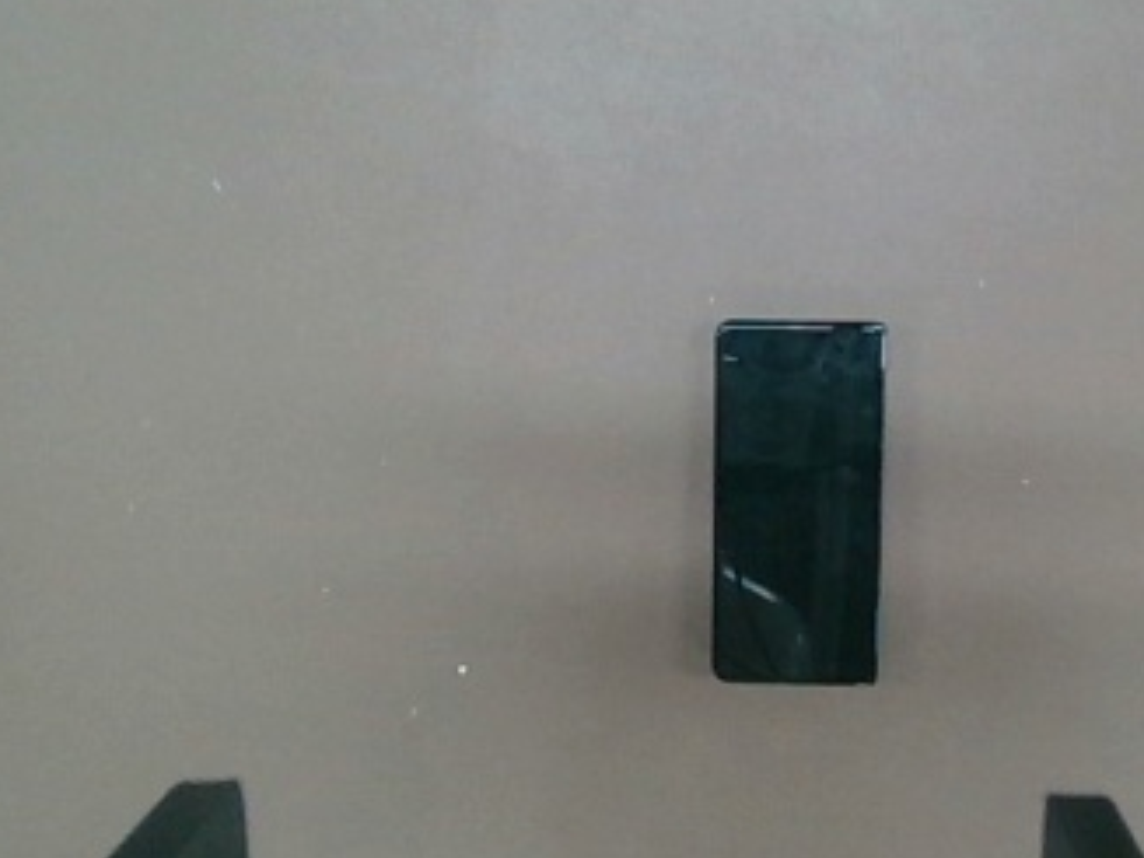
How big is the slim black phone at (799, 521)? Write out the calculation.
True size: about 15.5 cm
Opposite edges: (799, 323), (799, 681)
Size in pixels = 681 - 323 = 358 px
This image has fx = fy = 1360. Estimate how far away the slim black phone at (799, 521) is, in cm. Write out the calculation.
Depth = focal length * true size / size in pixels = 1360 * 15.5 / 358 = 58.9 cm
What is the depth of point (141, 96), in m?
0.57
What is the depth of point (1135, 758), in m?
0.60
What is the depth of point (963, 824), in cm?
60.0
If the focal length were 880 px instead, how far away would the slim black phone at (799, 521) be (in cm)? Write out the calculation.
Depth = focal length * true size / size in pixels = 880 * 15.5 / 358 = 38.1 cm
